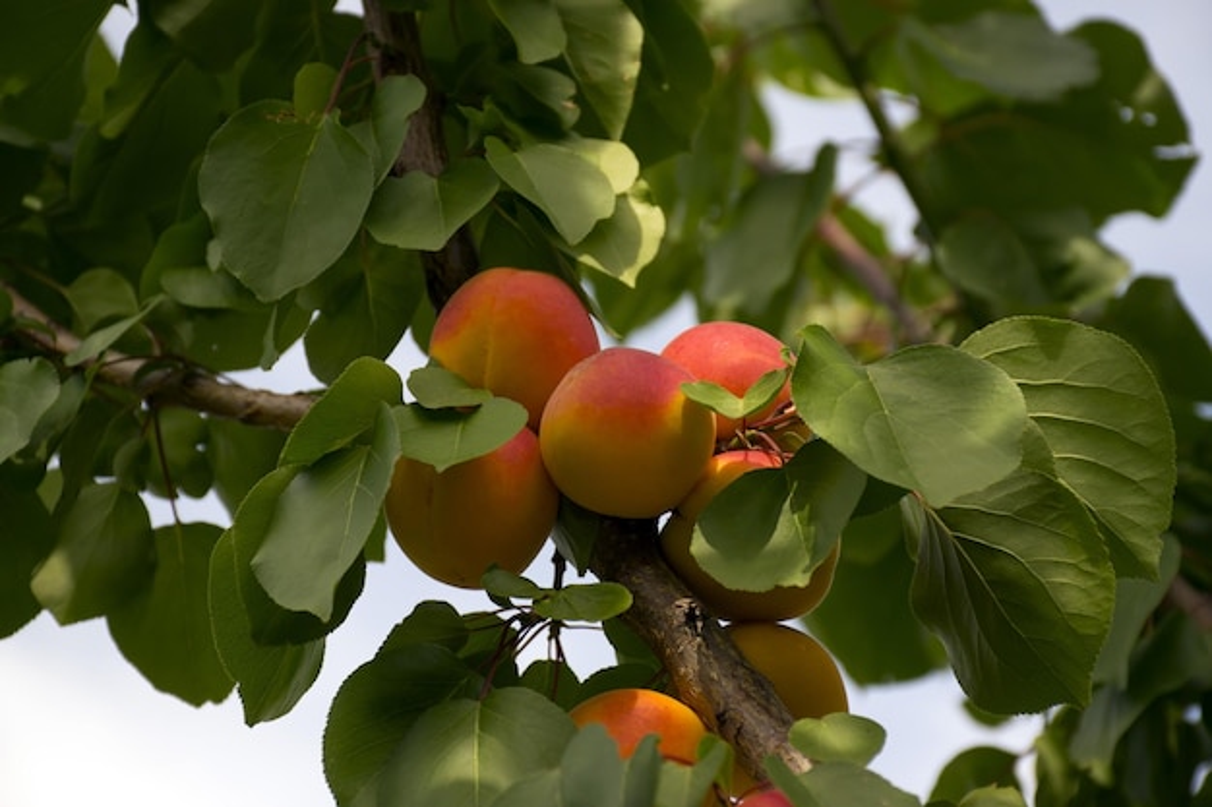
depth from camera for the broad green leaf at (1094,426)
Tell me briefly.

The camera is 66.3 cm from the broad green leaf at (1094,426).

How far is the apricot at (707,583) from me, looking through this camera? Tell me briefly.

66.0 cm or so.

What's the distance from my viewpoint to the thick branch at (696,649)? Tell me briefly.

It's about 62.8 cm away.

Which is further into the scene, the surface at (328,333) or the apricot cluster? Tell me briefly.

That would be the surface at (328,333).

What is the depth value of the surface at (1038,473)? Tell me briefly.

Roughly 64.4 cm.

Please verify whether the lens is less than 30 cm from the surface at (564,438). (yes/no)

No.

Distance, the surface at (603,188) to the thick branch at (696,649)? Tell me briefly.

My estimate is 17.0 cm.

